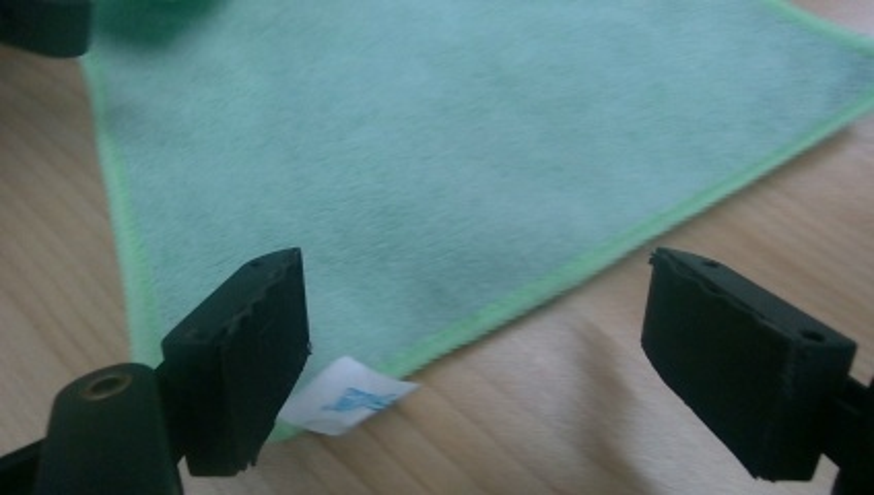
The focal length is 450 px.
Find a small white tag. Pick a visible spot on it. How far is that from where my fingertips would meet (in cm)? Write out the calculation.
Where the fingertips would meet: at (471, 281), depth ≈ 11.2 cm
Small white tag: at (351, 392), depth ≈ 12.0 cm
Ahead = object depth - fingertip depth = 12.0 - 11.2 = 0.8 cm
Right of the fingertips ≈ -3.2 cm
Down from the fingertips ≈ 3.1 cm
Total distance = sqrt(ahead^2 + right^2 + down^2) = sqrt(0.8^2 + (-3.2)^2 + 3.1^2) = 4.5 cm
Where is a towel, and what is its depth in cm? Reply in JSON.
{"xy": [464, 143], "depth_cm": 15.7}
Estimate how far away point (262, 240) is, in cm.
14.7
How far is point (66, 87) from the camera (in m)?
0.187
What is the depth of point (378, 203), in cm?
14.9
